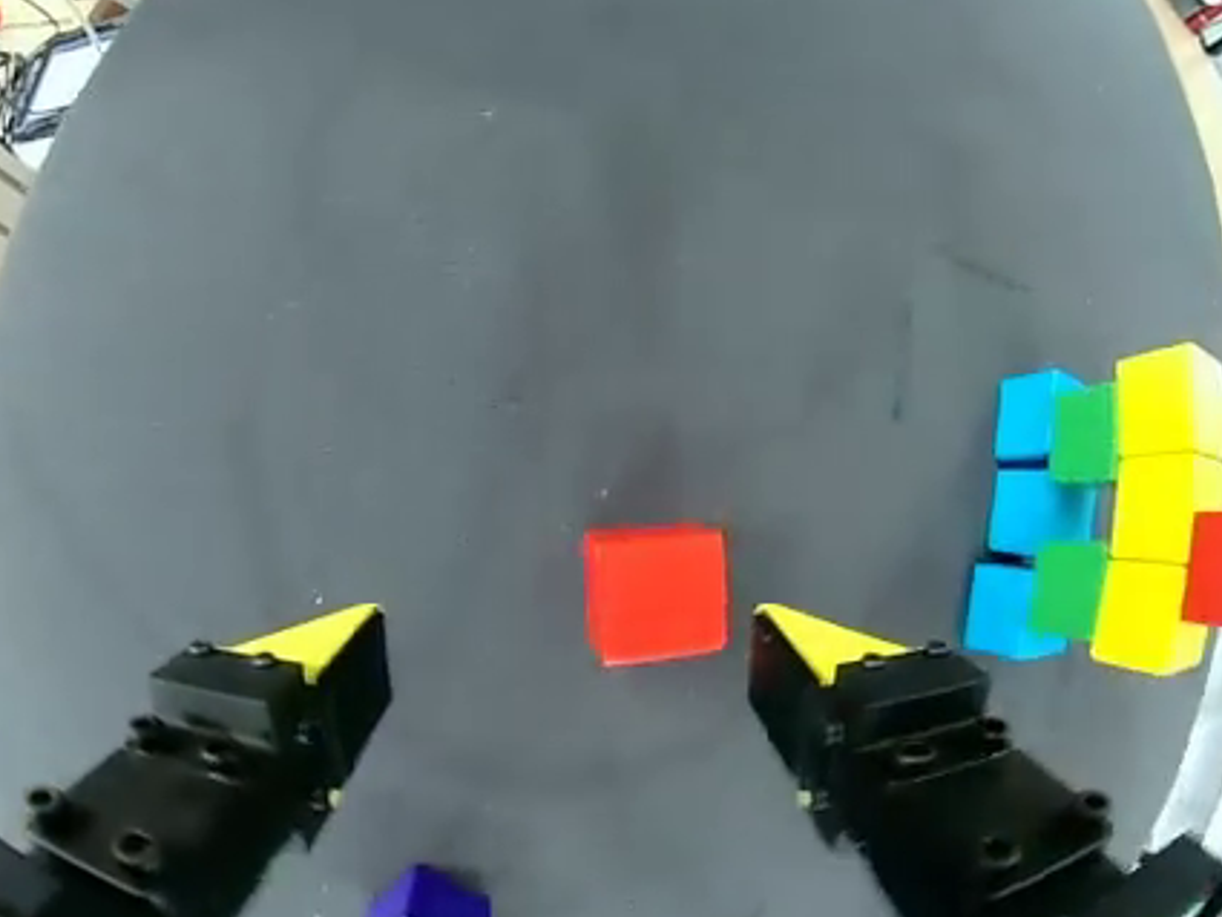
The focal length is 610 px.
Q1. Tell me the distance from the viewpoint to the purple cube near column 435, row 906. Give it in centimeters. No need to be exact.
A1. Roughly 12 cm.

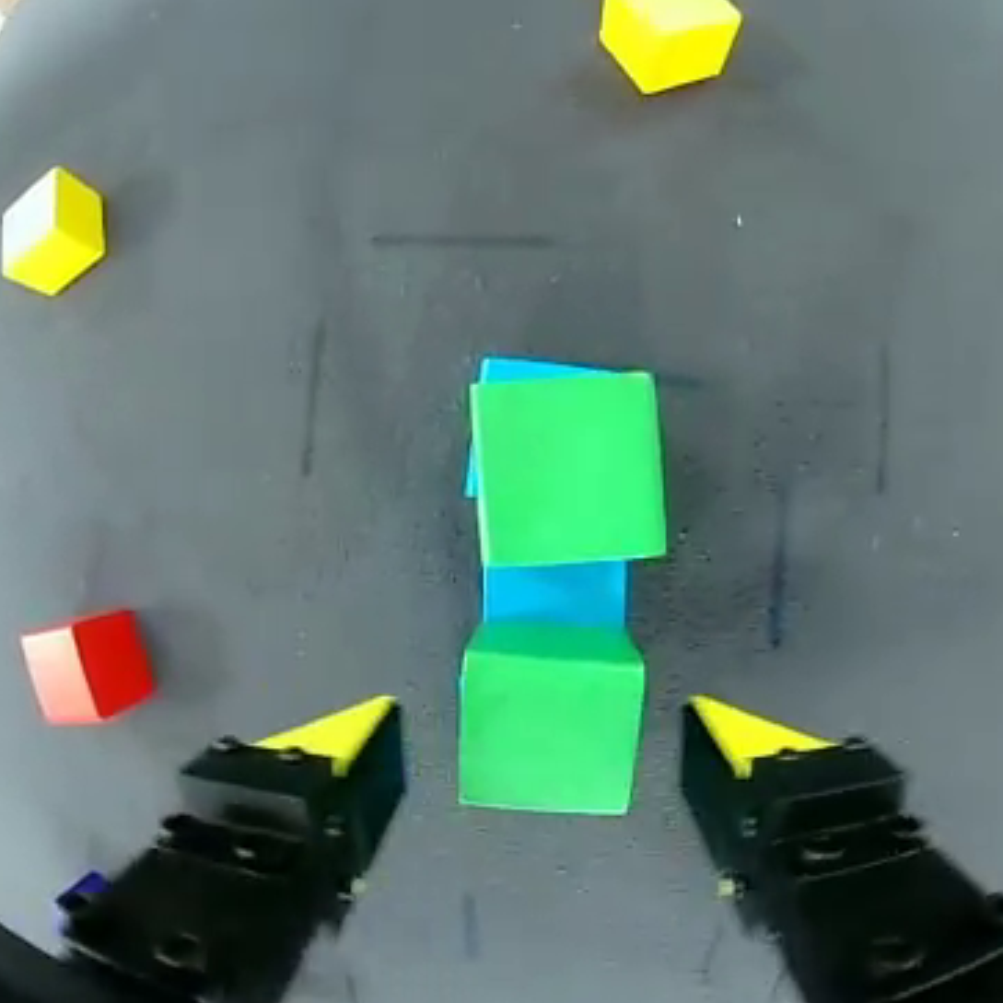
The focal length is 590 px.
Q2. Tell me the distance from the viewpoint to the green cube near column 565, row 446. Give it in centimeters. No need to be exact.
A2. Roughly 9 cm.

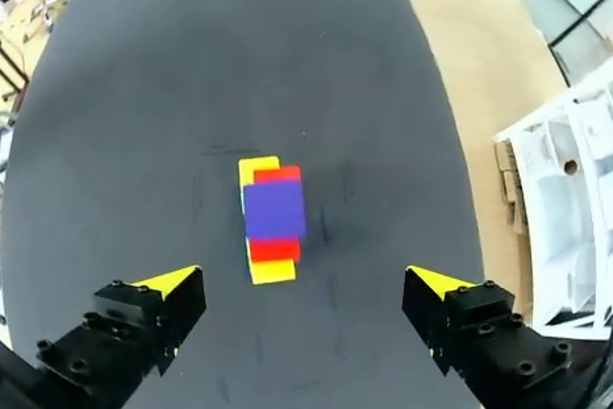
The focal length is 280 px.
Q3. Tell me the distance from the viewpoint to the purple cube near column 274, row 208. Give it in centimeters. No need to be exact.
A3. Roughly 17 cm.

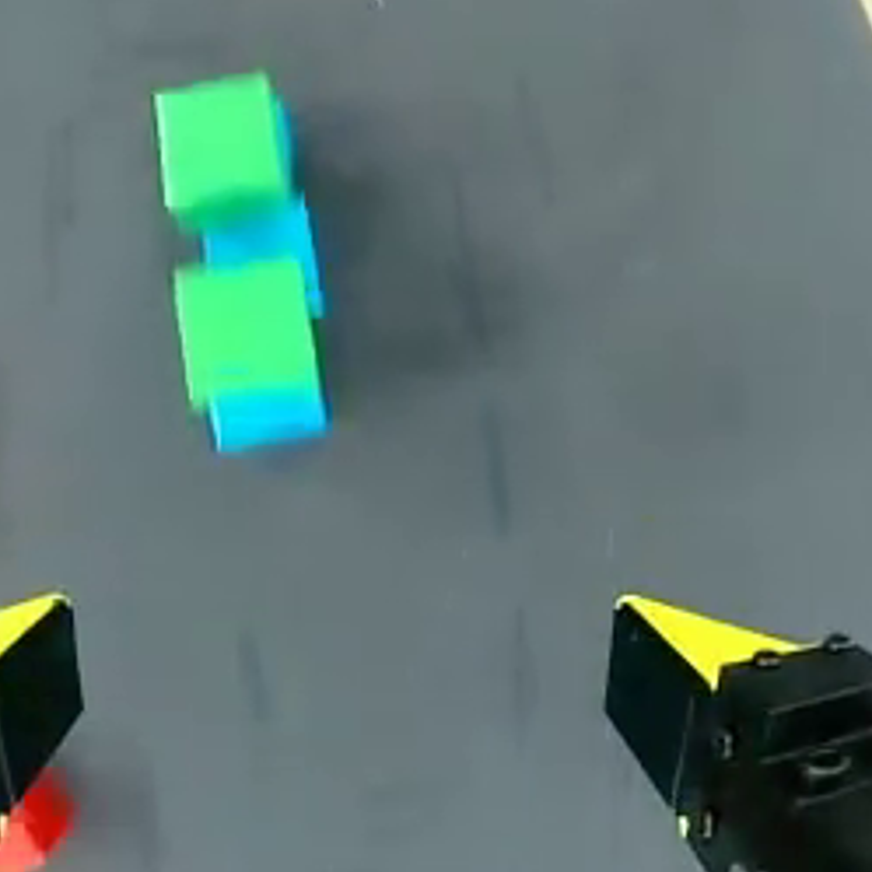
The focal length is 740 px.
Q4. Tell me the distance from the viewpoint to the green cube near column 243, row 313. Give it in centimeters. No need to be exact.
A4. Roughly 17 cm.

